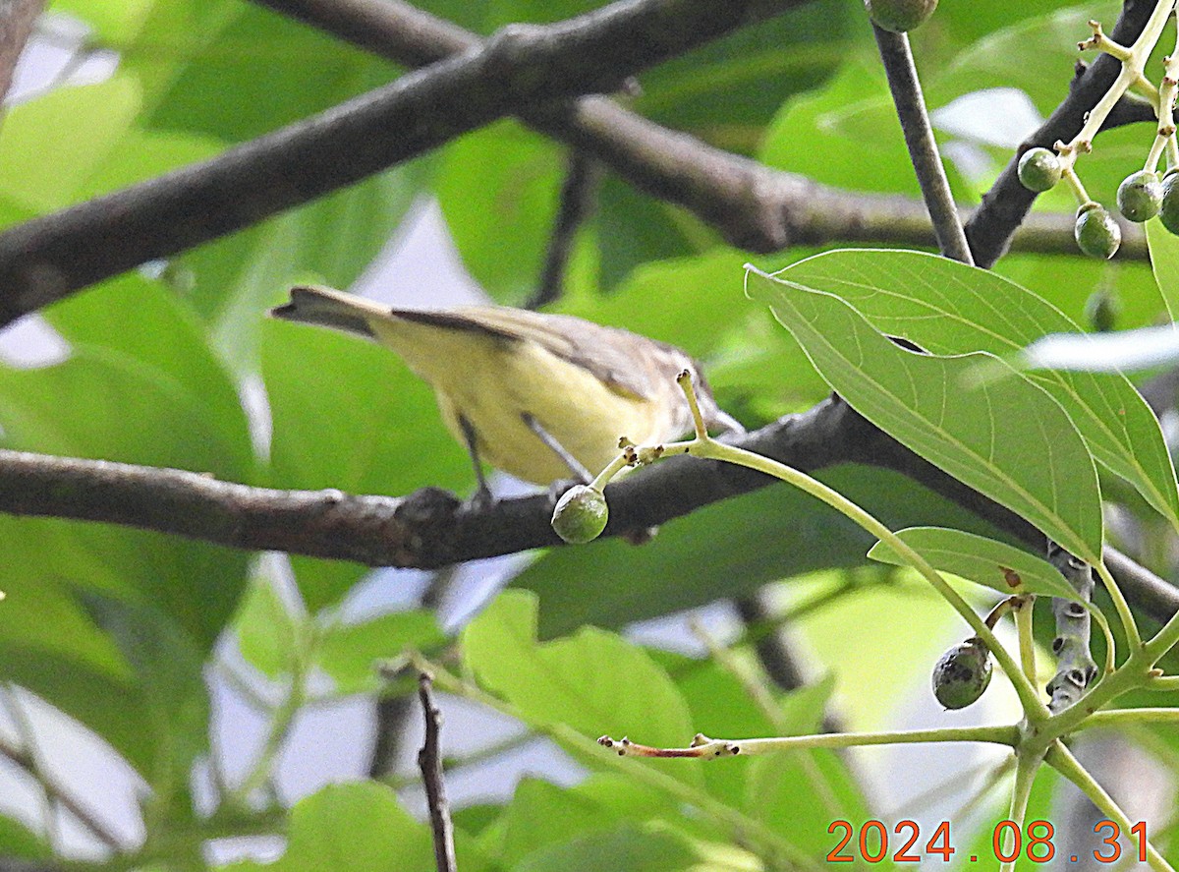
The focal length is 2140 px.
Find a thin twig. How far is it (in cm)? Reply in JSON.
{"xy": [922, 145], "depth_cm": 50.8}
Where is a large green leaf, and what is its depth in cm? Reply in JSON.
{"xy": [951, 413], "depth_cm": 47.6}
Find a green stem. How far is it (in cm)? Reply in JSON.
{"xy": [884, 536], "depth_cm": 48.4}
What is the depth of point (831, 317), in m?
0.463
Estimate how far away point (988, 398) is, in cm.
47.4
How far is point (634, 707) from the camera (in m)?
0.690
